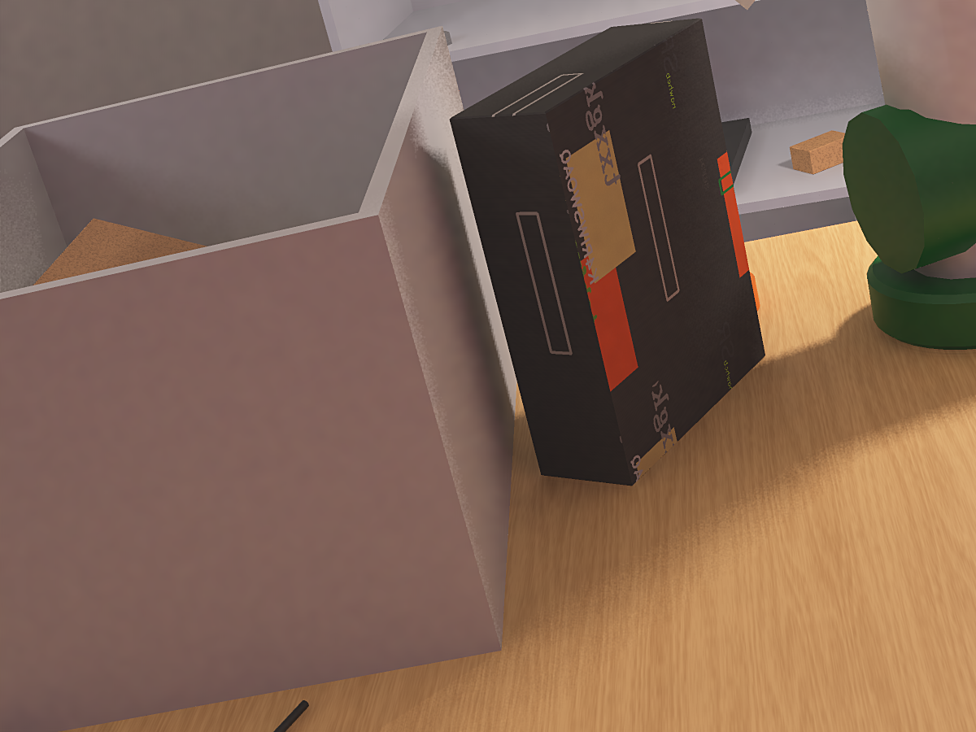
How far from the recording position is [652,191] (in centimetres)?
84.7

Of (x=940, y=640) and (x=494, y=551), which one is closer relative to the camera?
(x=940, y=640)

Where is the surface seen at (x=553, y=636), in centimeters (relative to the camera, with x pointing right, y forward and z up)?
(3.1, 73.2, -12.7)

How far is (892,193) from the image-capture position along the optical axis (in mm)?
894

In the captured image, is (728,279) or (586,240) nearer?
(586,240)

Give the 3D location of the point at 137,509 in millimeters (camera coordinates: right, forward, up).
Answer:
(-160, 709, -65)

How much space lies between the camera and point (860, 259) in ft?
3.498

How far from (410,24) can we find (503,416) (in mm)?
1158

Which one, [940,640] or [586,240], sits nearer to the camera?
[940,640]

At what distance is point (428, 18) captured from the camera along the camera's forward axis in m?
1.981

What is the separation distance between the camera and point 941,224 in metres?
0.871

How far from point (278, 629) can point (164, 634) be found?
0.179 ft

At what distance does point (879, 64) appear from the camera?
0.894 meters

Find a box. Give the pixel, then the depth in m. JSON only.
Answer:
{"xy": [613, 246], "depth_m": 0.820}

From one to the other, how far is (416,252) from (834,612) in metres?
0.251

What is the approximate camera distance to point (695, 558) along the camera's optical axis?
0.764 meters

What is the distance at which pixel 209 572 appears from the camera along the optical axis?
0.721 meters

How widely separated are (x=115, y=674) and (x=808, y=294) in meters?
0.523
